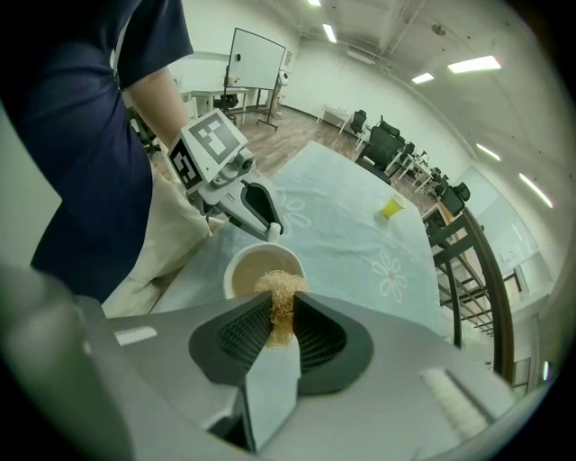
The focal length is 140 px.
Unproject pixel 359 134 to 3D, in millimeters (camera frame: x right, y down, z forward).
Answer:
(3004, -3714, 4433)

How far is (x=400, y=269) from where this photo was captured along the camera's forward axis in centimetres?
34.5

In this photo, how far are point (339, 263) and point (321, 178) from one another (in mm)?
324

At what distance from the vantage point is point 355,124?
166.15 inches

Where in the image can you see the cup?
(261,267)

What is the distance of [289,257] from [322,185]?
1.194 ft

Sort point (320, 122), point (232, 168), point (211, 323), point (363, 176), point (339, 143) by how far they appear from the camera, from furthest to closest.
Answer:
point (320, 122), point (339, 143), point (363, 176), point (232, 168), point (211, 323)

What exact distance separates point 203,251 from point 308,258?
21.3cm

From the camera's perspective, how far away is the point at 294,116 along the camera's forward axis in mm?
4088

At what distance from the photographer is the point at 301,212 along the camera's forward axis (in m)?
0.363

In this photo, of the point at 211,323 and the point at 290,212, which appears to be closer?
the point at 211,323

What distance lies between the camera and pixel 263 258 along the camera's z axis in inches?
7.07

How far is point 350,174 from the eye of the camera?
0.593 m

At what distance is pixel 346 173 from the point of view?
0.582 metres

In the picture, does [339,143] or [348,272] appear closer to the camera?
[348,272]

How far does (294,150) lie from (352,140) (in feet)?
11.270

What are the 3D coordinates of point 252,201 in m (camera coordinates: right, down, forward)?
(-0.049, -0.041, 0.206)

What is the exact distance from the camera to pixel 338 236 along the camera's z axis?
0.351 meters
